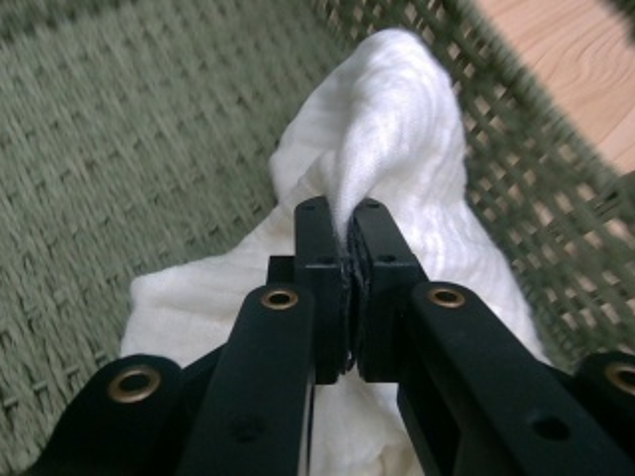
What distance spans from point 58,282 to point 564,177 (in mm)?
180

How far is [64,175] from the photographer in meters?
0.17

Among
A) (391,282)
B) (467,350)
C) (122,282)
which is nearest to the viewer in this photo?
(467,350)

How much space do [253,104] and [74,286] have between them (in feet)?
0.35

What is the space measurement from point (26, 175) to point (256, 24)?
0.408ft

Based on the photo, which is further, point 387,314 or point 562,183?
point 562,183

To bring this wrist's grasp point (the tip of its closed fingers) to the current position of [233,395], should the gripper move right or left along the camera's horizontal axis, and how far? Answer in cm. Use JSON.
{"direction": "left", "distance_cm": 1.8}

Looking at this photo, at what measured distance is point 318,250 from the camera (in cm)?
8.8

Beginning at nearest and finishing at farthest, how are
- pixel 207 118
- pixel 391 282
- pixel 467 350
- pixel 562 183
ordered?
1. pixel 467 350
2. pixel 391 282
3. pixel 562 183
4. pixel 207 118

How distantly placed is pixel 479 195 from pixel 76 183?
6.44 inches

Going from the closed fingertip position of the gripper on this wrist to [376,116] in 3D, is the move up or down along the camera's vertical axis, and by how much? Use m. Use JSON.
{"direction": "up", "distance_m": 0.036}

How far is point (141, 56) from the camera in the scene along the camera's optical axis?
19.4cm

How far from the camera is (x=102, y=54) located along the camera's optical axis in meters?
0.19

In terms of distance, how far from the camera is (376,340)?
0.09 m

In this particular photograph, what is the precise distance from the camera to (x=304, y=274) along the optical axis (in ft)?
0.27

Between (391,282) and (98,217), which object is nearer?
(391,282)

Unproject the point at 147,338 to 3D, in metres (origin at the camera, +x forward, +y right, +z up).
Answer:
(0.142, -0.057, -0.034)

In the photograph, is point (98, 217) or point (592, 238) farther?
point (98, 217)

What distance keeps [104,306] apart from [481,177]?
0.15 meters

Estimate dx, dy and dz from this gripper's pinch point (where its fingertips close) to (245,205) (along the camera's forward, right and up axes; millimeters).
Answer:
(67, -37, 16)

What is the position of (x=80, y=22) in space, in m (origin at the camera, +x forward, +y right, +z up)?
(0.195, -0.110, 0.100)

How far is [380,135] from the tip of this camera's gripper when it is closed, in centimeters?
3.2

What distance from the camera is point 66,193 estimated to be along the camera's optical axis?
16.9 cm

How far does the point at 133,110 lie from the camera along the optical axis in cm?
18.5

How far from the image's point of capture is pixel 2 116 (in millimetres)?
175

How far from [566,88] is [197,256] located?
21.1 centimetres

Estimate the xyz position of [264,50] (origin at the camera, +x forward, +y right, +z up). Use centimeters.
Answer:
(20.5, -2.5, 9.0)
